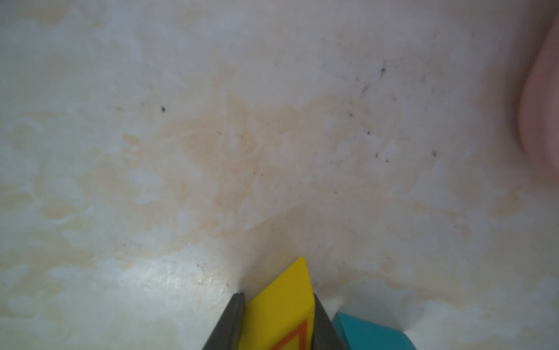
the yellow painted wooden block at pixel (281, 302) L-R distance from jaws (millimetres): right 2
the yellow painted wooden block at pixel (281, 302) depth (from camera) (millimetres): 81
